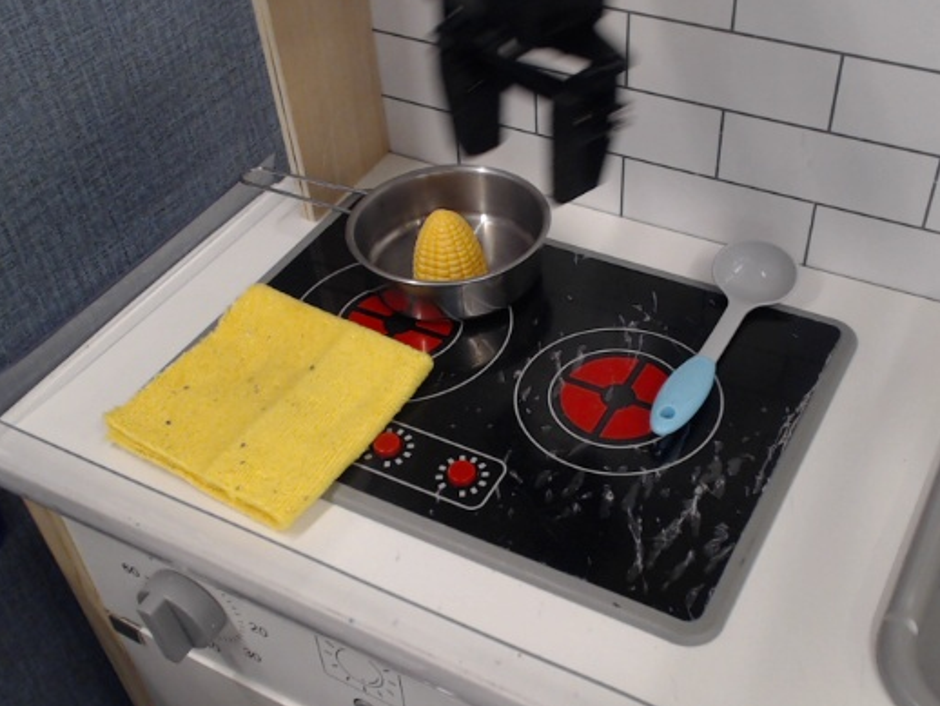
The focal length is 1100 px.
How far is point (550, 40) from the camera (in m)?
0.412
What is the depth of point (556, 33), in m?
0.417
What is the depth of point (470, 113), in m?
0.469
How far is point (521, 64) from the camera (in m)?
0.440
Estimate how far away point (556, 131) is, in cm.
42.4
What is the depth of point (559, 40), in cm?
41.2
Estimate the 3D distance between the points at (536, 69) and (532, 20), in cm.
2.6
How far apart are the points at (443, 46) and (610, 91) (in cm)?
8.2
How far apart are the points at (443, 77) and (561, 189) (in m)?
0.073
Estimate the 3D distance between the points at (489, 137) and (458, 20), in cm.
5.1
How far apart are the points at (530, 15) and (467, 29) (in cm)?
4.9
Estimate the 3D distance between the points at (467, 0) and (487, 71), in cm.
2.8
